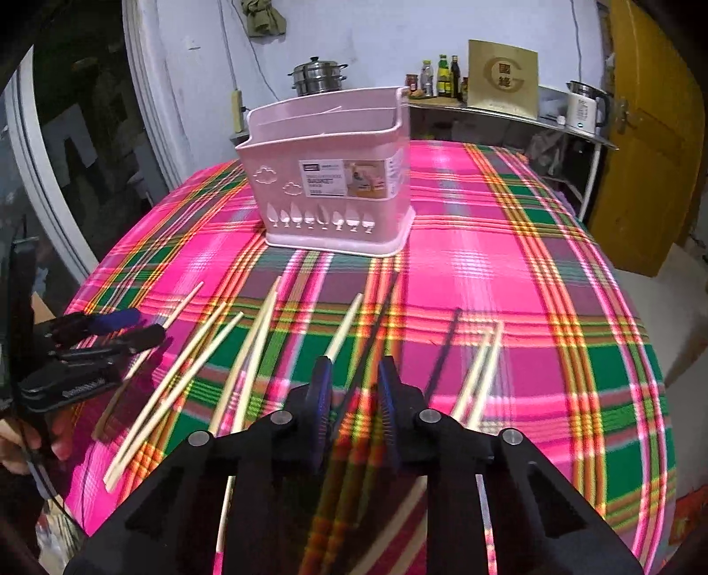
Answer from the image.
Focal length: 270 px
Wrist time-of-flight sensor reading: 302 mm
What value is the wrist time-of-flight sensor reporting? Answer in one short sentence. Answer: The wrist time-of-flight sensor reads 302 mm.
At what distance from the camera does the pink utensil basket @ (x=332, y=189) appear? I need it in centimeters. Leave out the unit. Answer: 20.3
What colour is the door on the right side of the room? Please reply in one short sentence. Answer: The door is a yellowish brown.
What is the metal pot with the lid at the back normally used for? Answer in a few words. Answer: Cooking food
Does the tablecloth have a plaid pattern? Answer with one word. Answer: Yes
